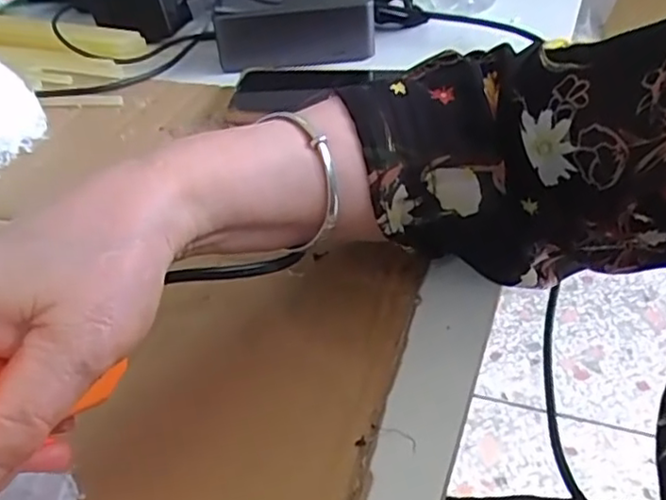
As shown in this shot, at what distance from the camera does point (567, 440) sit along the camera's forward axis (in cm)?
115.1

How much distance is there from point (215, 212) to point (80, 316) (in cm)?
6.7

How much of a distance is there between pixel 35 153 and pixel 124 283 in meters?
0.296

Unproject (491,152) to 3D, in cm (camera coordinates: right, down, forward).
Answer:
(7.2, -4.4, 29.5)

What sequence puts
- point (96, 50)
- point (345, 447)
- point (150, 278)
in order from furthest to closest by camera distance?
point (96, 50) > point (345, 447) > point (150, 278)

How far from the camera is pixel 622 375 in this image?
124.1 centimetres

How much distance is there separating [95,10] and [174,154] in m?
0.520

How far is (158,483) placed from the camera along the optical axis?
25.0cm

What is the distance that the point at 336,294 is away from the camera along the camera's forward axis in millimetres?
322

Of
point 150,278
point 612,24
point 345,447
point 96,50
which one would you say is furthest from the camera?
point 612,24

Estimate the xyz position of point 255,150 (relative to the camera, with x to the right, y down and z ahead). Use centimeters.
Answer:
(-3.1, -4.0, 25.9)

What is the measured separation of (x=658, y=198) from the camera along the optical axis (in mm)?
267

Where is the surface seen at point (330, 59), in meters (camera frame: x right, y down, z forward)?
(-0.002, -0.161, 0.550)

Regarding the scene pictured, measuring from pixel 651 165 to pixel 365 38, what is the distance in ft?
1.094

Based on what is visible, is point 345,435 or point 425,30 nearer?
point 345,435

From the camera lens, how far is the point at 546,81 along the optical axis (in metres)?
0.293

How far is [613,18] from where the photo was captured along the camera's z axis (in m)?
1.970

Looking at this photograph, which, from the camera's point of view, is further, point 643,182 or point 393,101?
point 393,101

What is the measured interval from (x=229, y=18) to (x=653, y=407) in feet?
3.465

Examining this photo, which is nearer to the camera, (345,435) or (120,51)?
(345,435)

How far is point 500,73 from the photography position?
1.020 feet

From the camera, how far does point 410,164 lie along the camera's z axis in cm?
28.9

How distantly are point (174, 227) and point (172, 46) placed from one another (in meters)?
0.390
